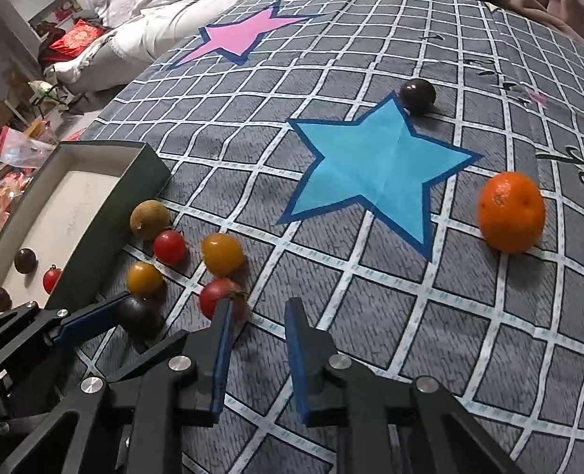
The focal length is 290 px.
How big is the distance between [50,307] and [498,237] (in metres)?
0.259

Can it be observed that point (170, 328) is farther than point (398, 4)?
No

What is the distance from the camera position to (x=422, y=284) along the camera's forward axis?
128 mm

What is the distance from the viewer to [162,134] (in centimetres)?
24.6

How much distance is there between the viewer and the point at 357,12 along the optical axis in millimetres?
299

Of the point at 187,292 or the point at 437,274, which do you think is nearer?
the point at 437,274

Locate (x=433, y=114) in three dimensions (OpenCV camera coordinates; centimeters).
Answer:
(10.4, -8.6, 17.8)

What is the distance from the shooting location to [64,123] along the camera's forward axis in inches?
79.20

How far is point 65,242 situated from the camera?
0.691 feet

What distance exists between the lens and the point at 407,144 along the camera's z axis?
171mm

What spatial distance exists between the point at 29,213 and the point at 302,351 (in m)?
0.360

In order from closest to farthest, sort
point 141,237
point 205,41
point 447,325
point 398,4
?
point 447,325 → point 141,237 → point 398,4 → point 205,41

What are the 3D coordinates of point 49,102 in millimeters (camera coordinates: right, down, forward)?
(-2033, -1175, 1647)

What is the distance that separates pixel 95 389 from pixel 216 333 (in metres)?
0.045

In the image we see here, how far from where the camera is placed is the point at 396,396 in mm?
66

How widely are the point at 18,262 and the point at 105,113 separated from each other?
0.243 metres

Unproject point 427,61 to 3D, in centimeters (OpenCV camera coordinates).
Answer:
(12.8, -15.7, 21.1)

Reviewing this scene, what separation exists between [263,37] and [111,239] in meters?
0.309

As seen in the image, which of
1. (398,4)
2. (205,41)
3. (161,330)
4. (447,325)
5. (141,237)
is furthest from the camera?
(205,41)

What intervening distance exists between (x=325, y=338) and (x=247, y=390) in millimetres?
60

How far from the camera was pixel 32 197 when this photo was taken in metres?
0.246

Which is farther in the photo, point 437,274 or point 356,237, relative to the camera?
point 356,237

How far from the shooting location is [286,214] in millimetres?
167
